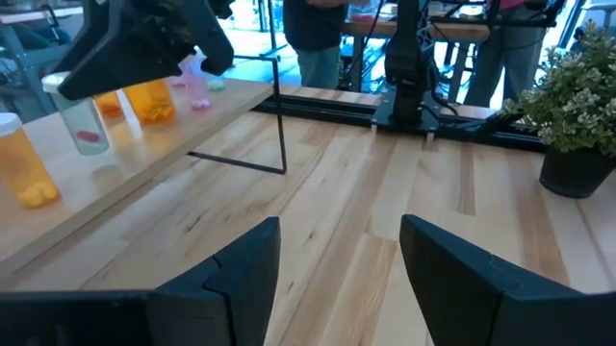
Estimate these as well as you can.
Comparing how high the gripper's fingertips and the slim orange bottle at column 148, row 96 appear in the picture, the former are lower.
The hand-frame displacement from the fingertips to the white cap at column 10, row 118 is 7.7 inches left, 0.9 inches up and 3.7 inches forward.
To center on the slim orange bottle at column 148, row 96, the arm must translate left.
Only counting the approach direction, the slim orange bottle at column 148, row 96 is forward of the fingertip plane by 8.3 inches.
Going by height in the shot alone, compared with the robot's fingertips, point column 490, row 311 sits lower.
